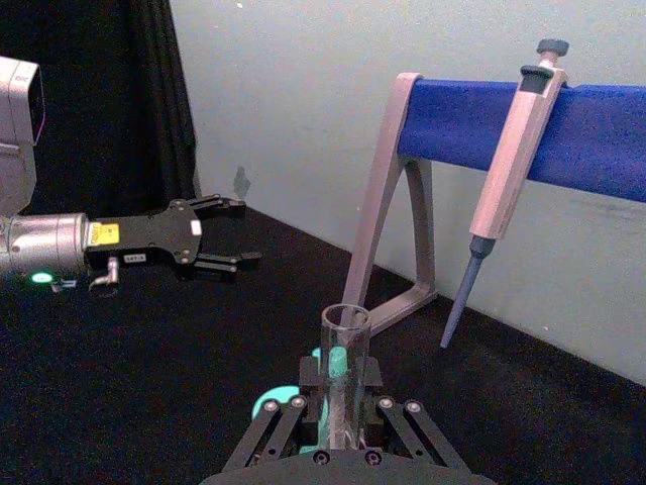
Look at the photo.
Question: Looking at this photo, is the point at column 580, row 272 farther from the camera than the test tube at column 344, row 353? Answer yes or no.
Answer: Yes.

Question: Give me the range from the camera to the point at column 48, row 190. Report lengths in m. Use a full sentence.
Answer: In camera coordinates, the point at column 48, row 190 has a depth of 0.821 metres.

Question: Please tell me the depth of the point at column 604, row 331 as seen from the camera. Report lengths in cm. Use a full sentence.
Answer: The point at column 604, row 331 has a depth from the camera of 39.6 centimetres.

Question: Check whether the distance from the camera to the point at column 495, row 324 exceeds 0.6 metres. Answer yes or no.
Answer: No.

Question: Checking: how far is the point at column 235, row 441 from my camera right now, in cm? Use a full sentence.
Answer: The camera is separated from the point at column 235, row 441 by 31.7 centimetres.

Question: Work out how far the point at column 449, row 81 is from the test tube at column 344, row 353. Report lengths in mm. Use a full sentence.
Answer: The vector from the point at column 449, row 81 to the test tube at column 344, row 353 has a length of 288 millimetres.

